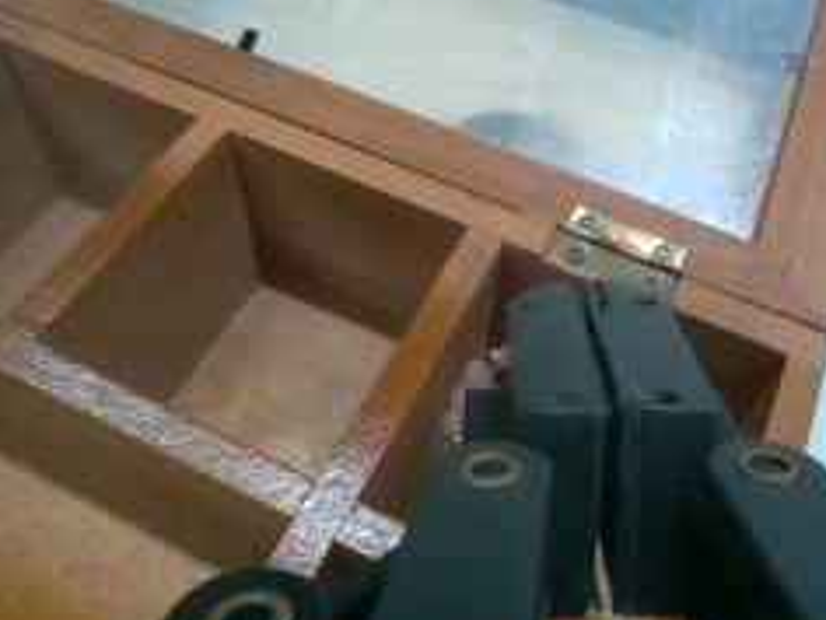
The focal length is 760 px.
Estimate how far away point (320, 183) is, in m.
0.158
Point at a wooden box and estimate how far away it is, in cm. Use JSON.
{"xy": [152, 264], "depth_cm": 15.2}
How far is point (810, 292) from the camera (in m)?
0.147
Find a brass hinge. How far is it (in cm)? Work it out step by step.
Location: (600, 246)
Endpoints: (555, 231), (677, 277)
Apparent span = sqrt((677 - 555)^2 + (277 - 231)^2) = 130 px
Real span ≈ 2.5 cm
Depth = focal length * real span / apparent span = 760 * 2.5 / 130 = 14.6 cm
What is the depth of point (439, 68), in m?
0.254
